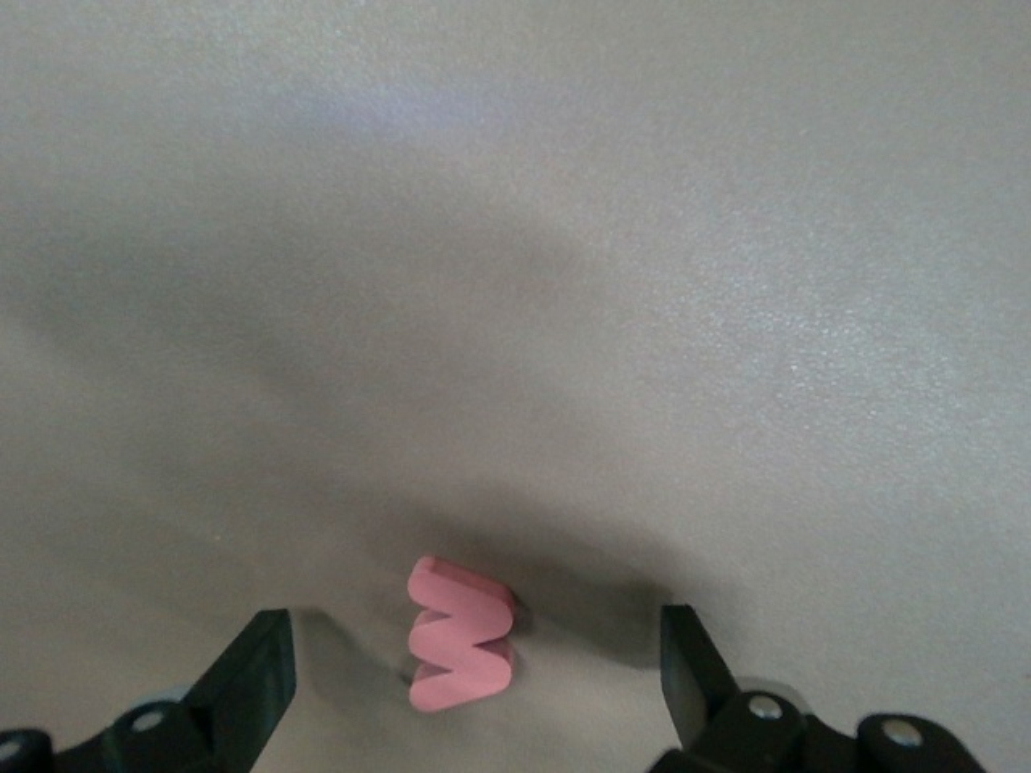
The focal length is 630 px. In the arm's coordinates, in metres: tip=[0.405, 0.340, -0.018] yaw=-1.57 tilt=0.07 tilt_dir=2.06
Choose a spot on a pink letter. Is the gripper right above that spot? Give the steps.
Pink letter: at (459, 638)
Going straight down, the gripper lands at: (477, 615)
Error right in the picture: about -0.001 m
Error up in the picture: about 0.005 m, ignoring height (the point only appears below the landing spot because of the viewpoint)
Picture right, in the arm's axes = (cos(yaw), sin(yaw)) = (cos(-1.57), sin(-1.57)) = (0.001, -1.000)
Picture up, in the arm's axes = (-sin(yaw), cos(yaw)) = (1.000, 0.001)
Move = error right * picture right + error up * picture up = -0.001 * (0.001, -1.000) + 0.005 * (1.000, 0.001) = (0.005, 0.001) m
Target = tip + move = (0.405, 0.340) + (0.005, 0.001) = (0.410, 0.341) m
Length of the move = sqrt(0.005^2 + 0.001^2) = 0.005 m
Lined up (within 0.02 m)? 0.005 < 0.02, so yes
